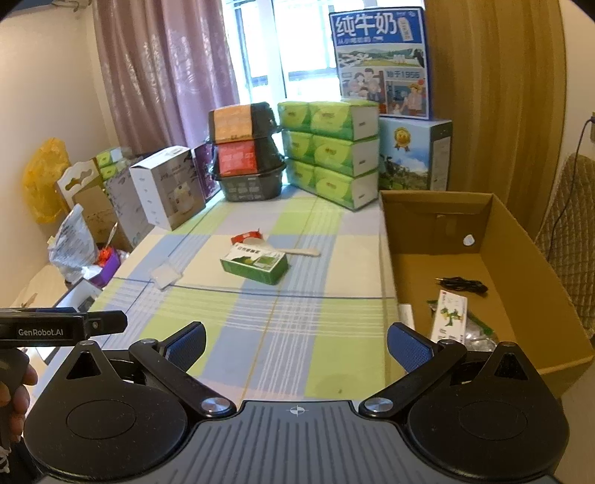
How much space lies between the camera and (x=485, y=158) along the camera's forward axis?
0.644 metres

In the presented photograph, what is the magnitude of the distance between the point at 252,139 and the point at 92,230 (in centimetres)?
104.0

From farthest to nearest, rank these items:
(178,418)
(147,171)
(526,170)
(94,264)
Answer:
(94,264)
(526,170)
(147,171)
(178,418)

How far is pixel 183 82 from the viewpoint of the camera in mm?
1332

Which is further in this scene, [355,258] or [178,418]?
[355,258]

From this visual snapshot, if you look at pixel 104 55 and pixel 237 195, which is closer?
pixel 237 195

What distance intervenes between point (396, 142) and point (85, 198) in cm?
132.4

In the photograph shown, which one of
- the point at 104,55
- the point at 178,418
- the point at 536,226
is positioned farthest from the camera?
the point at 104,55

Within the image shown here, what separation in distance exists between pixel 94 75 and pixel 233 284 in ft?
7.020

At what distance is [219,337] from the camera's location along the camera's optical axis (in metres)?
0.404

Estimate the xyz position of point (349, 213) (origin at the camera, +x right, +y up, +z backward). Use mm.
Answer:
(120, 102, -633)

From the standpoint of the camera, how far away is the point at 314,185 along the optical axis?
70.4 cm

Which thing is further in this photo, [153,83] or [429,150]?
[153,83]

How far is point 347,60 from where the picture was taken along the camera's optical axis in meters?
0.531

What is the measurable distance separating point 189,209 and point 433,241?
596 millimetres

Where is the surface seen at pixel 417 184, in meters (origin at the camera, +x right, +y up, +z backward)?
(0.277, 0.169, -0.588)

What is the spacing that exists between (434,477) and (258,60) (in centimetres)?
189.9

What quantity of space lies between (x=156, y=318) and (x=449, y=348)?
0.481 meters

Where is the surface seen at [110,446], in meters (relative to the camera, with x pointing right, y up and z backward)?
(-0.036, -0.037, -0.036)

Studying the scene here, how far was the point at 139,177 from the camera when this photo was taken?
2.020 ft

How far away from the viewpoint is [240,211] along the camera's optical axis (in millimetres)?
711

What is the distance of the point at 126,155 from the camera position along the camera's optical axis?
4.259 ft

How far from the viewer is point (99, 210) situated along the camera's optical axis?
1.078m
